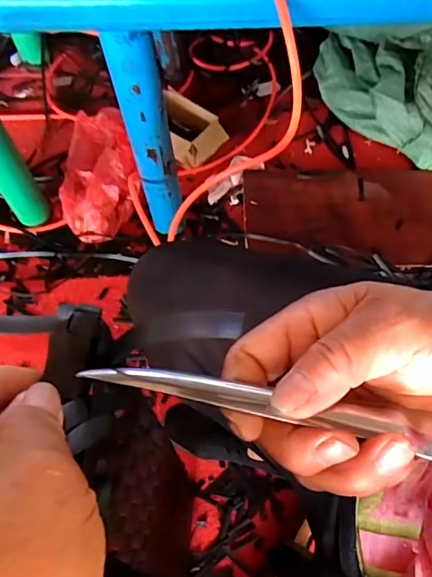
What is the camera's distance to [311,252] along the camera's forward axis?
0.909 meters

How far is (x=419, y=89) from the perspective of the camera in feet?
3.180

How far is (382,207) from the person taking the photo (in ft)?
3.138

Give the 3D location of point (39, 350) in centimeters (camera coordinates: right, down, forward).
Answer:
(-30.9, 11.1, 86.7)

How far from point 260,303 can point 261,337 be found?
199 millimetres

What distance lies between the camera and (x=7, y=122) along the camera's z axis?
3.595ft

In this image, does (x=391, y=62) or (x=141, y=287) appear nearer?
(x=141, y=287)

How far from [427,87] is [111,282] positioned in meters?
0.703

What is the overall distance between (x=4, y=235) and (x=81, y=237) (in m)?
0.150

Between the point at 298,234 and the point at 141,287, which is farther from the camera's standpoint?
the point at 298,234

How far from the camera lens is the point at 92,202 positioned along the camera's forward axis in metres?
0.926

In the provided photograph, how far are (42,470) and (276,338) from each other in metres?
0.101

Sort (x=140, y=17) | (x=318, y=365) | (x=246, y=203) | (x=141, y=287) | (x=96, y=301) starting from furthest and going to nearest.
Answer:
(x=246, y=203) → (x=96, y=301) → (x=140, y=17) → (x=141, y=287) → (x=318, y=365)

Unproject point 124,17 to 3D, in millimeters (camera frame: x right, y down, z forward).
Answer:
(-84, -250, 497)

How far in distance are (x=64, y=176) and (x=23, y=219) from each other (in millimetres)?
135

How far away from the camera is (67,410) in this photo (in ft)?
0.580

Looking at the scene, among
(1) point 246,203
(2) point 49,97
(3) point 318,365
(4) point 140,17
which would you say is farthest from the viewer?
(2) point 49,97

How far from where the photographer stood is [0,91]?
1165 millimetres

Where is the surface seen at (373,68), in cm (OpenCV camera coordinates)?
(32.3, -44.3, 103.2)

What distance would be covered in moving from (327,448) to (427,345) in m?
0.051

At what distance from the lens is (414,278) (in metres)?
0.874

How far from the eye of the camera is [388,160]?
3.496ft

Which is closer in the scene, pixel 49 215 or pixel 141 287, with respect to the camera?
pixel 141 287
